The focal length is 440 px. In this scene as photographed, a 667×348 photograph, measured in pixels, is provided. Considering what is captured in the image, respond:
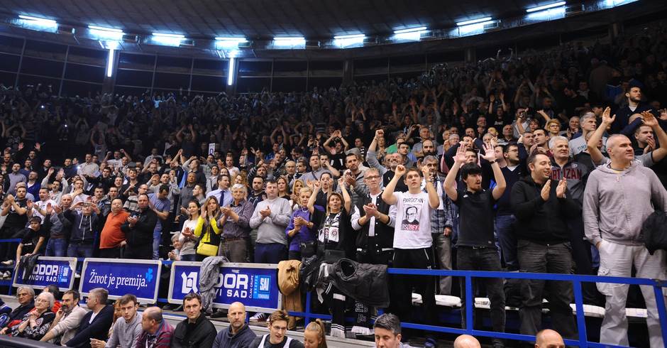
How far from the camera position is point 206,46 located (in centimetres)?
1962

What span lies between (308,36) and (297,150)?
960 cm

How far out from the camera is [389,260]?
500 centimetres

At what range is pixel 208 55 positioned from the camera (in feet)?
66.4

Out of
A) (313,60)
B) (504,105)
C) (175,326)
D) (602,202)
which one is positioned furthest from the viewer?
(313,60)

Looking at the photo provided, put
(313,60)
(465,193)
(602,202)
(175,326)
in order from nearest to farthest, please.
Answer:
(602,202)
(465,193)
(175,326)
(313,60)

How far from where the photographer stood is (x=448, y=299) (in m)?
4.69

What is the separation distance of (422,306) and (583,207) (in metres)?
1.81

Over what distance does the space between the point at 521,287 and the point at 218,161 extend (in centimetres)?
797

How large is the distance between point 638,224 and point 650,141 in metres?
1.52

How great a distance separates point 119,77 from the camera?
67.0ft

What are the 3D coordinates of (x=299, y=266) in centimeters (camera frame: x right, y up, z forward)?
(-40, -110, 516)

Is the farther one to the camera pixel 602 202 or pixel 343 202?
pixel 343 202

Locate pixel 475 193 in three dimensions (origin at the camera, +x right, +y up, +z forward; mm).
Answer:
(1463, -202, 4504)

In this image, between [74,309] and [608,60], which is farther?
[608,60]

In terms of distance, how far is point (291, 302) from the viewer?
17.3 ft

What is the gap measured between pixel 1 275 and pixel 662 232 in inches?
426

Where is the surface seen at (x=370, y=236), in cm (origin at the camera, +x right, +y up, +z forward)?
(42, -71, 499)

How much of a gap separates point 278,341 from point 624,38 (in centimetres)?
1149

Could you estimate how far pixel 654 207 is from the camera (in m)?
3.74

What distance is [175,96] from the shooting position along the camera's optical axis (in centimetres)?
1983

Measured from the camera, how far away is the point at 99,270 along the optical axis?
698 cm
